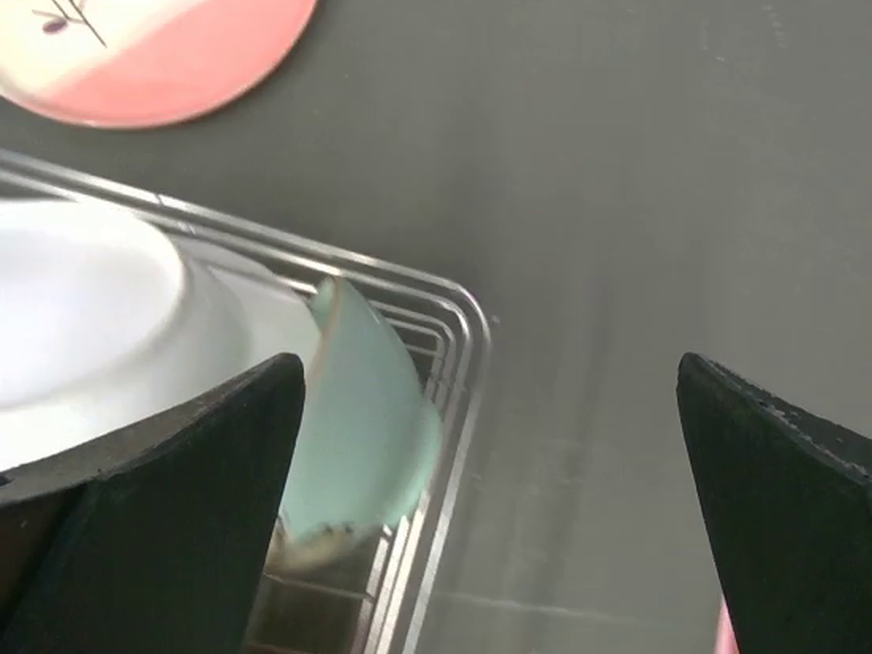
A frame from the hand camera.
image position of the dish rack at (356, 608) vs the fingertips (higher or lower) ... lower
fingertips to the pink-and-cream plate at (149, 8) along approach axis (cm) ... 25.1
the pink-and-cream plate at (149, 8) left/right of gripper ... left
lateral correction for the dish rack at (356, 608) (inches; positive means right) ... -2.8
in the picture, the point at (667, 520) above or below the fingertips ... below
